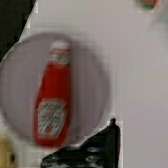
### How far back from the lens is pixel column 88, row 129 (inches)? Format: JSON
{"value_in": 22.7}

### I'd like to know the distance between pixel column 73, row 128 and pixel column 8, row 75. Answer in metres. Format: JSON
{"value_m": 0.163}

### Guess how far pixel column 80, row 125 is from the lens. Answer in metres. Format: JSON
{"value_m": 0.578}

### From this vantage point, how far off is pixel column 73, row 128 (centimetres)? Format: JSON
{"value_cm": 57.9}

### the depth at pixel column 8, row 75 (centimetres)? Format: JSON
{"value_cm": 60.6}

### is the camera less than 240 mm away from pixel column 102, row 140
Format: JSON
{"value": true}

